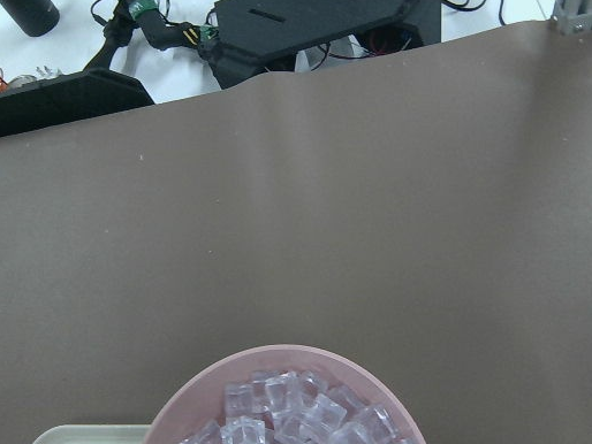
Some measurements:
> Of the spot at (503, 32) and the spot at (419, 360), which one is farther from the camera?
spot at (503, 32)
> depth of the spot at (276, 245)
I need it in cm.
51.8
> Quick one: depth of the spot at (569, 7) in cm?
53.2
